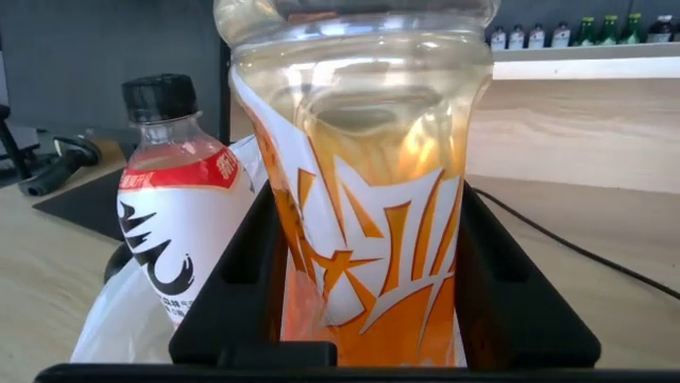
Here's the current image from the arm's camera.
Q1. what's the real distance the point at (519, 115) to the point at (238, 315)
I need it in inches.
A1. 18.9 in.

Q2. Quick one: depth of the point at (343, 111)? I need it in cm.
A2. 7.5 cm.

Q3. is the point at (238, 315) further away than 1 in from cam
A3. Yes.

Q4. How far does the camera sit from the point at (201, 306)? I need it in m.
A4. 0.072 m.

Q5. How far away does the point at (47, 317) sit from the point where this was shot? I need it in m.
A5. 0.332 m.

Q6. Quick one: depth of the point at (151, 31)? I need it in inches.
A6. 15.1 in.

